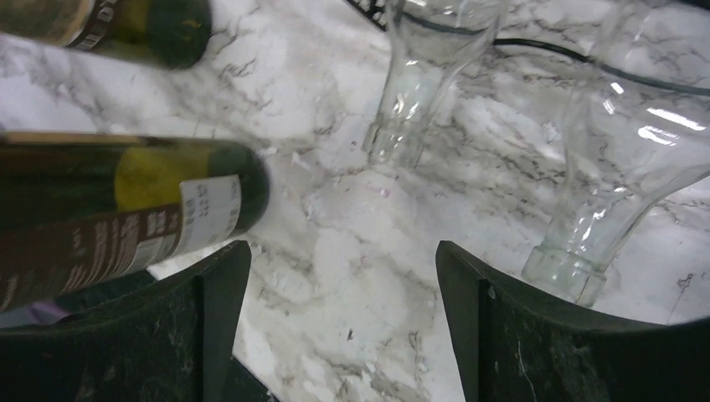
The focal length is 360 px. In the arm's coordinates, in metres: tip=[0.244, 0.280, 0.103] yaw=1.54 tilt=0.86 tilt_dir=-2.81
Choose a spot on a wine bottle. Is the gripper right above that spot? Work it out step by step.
Wine bottle: pixel (119, 201)
Where the gripper would land: (403, 220)
Offset right in the image ≈ -0.101 m
Offset up in the image ≈ 0.019 m
Image right, in the arm's axes = (cos(yaw), sin(yaw)) = (cos(1.54), sin(1.54)) = (0.031, 1.000)
Image up, in the arm's axes = (-sin(yaw), cos(yaw)) = (-1.000, 0.031)
Move = offset right * image right + offset up * image up = -0.101 * (0.031, 1.000) + 0.019 * (-1.000, 0.031) = (-0.022, -0.100) m
New position = tip + move = (0.244, 0.280) + (-0.022, -0.100) = (0.222, 0.180) m
Length of the move = sqrt((-0.022)^2 + (-0.100)^2) = 0.102 m
Lined up (within 0.02 m)? 0.102 >= 0.02, so no
